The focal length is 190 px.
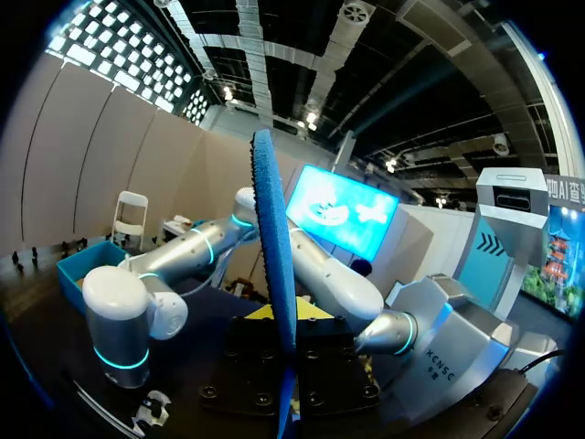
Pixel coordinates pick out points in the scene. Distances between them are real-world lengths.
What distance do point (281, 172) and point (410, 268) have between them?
2256 mm

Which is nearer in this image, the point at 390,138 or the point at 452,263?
the point at 452,263

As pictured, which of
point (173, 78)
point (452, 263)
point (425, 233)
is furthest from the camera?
point (173, 78)

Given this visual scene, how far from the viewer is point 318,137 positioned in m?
7.635

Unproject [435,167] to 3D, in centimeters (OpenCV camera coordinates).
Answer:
(555.4, -216.5, 568.0)

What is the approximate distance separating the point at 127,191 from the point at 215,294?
1944mm

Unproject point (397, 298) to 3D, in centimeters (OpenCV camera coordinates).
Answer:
(32.9, 23.1, 50.4)

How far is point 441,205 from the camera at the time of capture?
650.7 cm

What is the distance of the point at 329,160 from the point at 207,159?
20.889 feet

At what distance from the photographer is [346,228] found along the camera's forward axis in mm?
1812

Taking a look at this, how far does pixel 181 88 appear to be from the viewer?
5068mm

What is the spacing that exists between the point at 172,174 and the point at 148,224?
811 millimetres

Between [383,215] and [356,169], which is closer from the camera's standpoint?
[383,215]

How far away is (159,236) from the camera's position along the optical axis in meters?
1.721

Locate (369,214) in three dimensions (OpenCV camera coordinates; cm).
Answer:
(73.7, -9.1, 170.9)

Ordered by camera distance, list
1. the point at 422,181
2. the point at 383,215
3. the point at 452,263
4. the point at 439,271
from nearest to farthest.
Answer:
1. the point at 383,215
2. the point at 452,263
3. the point at 439,271
4. the point at 422,181

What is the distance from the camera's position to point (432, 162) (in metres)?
5.403

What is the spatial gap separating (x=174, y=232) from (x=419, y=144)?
7161 millimetres

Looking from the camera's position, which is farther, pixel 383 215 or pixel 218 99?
pixel 218 99

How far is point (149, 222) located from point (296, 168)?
220.6 cm

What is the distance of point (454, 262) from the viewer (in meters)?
1.892

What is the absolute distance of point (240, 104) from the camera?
6.956 m

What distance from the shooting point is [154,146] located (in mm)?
1877
